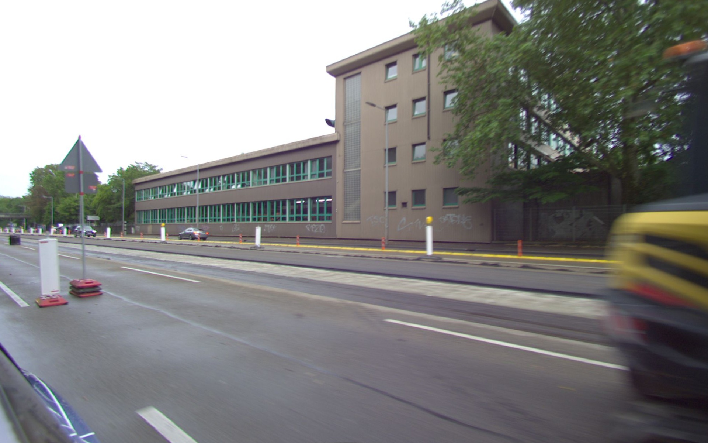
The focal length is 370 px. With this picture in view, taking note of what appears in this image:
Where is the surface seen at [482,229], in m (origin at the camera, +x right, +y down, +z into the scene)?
(9.58, 0.61, 26.33)

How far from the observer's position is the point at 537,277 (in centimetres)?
902

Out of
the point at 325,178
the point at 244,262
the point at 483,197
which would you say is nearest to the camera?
the point at 244,262

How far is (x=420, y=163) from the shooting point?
29.7 meters

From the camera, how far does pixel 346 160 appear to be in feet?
116

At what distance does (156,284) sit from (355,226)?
2514 centimetres

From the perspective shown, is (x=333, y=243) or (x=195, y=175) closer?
(x=333, y=243)

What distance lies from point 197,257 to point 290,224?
22355mm

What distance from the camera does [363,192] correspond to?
110ft

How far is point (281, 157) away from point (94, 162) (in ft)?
111

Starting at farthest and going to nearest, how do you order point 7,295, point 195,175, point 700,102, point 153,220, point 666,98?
point 153,220 → point 195,175 → point 7,295 → point 666,98 → point 700,102

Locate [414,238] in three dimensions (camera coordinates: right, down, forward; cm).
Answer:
(537, 144, 3003)

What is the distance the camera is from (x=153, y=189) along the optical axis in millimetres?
66503

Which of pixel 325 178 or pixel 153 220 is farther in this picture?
pixel 153 220

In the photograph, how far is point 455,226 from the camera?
90.5 feet

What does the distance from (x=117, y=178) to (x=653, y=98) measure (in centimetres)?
9179

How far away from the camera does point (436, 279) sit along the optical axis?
9502 millimetres

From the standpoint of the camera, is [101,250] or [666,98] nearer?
[666,98]

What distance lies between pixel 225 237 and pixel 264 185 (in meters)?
9.22

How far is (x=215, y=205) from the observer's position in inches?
2033

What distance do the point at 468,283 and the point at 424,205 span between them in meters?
24.8

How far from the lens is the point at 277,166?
1669 inches

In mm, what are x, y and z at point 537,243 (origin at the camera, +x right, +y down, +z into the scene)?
(12343, 1474, 23978)
